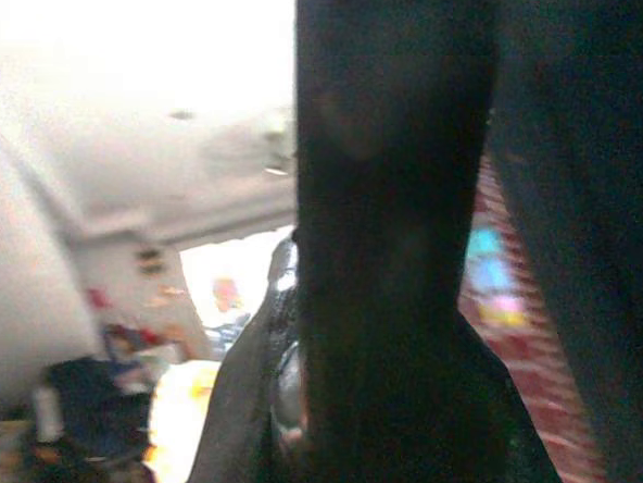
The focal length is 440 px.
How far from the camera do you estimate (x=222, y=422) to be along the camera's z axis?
61 mm

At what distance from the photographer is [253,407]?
0.06 meters

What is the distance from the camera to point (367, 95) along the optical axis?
5.8 cm

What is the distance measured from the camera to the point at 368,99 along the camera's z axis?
58mm

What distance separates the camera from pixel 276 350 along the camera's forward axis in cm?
6.3

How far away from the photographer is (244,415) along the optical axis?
0.06 m

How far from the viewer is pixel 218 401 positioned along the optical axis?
0.06 m
